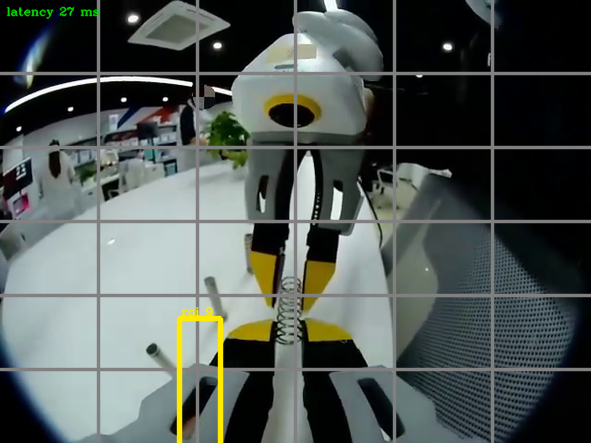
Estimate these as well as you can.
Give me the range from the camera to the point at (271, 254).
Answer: The point at (271, 254) sits about 0.139 meters away.
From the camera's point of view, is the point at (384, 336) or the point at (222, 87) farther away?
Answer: It would be the point at (222, 87).
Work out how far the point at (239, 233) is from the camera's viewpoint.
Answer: 0.378 meters, roughly.
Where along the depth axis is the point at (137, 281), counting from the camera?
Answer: Roughly 0.225 meters from the viewpoint.
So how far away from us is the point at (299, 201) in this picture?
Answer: About 0.567 meters from the camera.
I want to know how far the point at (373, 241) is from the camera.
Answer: The camera is 0.357 meters from the point at (373, 241).
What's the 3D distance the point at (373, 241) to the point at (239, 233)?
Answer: Around 0.263 meters.
